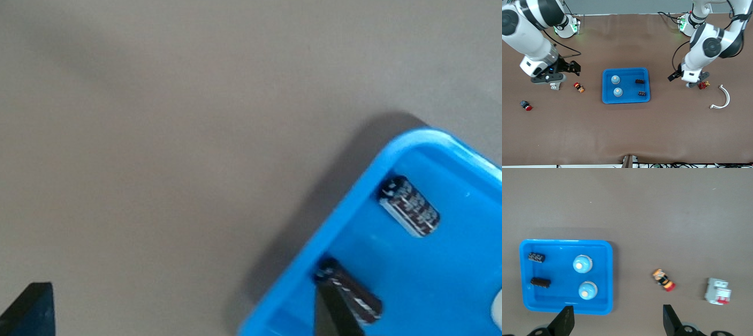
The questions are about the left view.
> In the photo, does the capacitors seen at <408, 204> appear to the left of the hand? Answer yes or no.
no
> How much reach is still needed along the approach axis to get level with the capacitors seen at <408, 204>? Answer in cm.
18.9 centimeters
